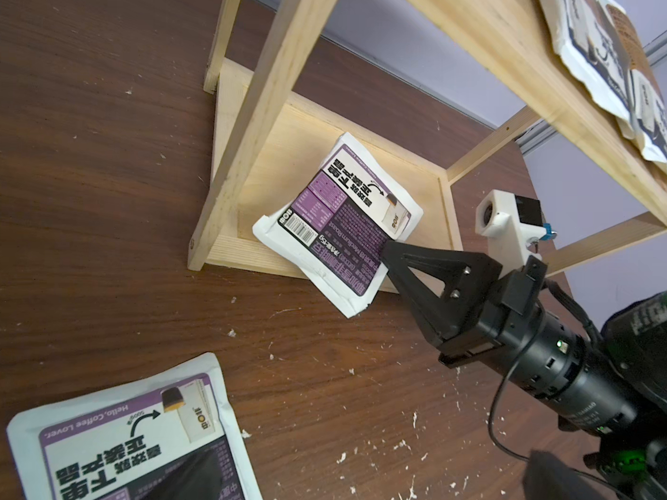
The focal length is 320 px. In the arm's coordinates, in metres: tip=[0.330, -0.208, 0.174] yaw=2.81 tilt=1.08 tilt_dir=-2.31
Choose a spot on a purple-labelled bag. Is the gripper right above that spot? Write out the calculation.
Purple-labelled bag: pixel (338, 220)
Where the gripper would land: (226, 448)
Error right in the picture ~ 0.034 m
Error up in the picture ~ 0.135 m
Picture right, in the arm's axes = (cos(yaw), sin(yaw)) = (cos(2.81), sin(2.81)) = (-0.946, 0.326)
Picture up, in the arm's axes = (-sin(yaw), cos(yaw)) = (-0.326, -0.946)
Move = error right * picture right + error up * picture up = 0.034 * (-0.946, 0.326) + 0.135 * (-0.326, -0.946) = (-0.076, -0.117) m
Target = tip + move = (0.330, -0.208) + (-0.076, -0.117) = (0.254, -0.325) m
Length of the move = sqrt((-0.076)**2 + (-0.117)**2) = 0.140 m
Lined up (within 0.02 m)? 0.140 >= 0.02, so no
